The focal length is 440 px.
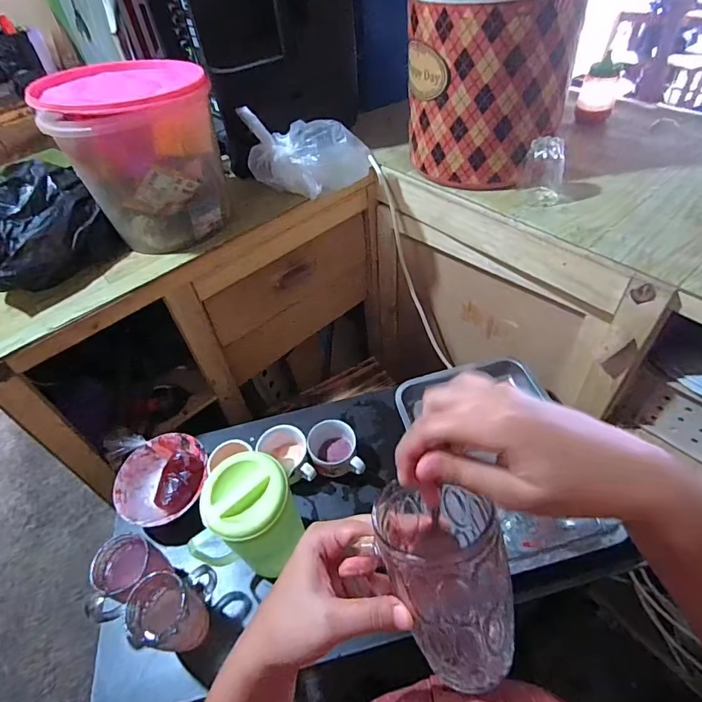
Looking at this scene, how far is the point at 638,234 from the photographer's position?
0.682 m

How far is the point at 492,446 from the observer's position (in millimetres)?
237

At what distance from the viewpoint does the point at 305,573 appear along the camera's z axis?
0.305 m

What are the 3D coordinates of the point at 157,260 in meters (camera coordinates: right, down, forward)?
(-0.339, -0.159, 0.745)

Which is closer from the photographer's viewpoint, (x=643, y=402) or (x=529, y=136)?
(x=529, y=136)

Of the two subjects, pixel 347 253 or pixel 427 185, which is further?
pixel 347 253

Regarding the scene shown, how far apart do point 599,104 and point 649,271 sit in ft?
1.740

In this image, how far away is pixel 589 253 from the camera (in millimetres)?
658

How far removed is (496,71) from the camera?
2.104 ft

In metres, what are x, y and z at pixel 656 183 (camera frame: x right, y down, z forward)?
(0.533, -0.295, 0.762)

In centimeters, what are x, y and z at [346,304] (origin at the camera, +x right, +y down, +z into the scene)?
(-1.3, -12.5, 114.0)

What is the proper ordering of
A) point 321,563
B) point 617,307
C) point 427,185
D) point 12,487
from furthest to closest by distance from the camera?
point 12,487, point 427,185, point 617,307, point 321,563

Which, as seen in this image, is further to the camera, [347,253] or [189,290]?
[347,253]

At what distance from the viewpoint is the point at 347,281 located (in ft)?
3.578

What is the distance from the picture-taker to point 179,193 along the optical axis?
0.685 meters

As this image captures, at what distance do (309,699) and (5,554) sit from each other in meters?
1.151

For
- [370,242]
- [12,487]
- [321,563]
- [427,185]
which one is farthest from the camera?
[12,487]

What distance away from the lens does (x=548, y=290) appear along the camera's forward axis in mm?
759

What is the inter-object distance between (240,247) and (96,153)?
275 mm

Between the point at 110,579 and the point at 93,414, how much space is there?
0.359m

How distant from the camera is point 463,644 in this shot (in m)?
0.279

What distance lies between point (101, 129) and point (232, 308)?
0.379 meters

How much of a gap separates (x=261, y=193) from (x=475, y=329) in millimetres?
565
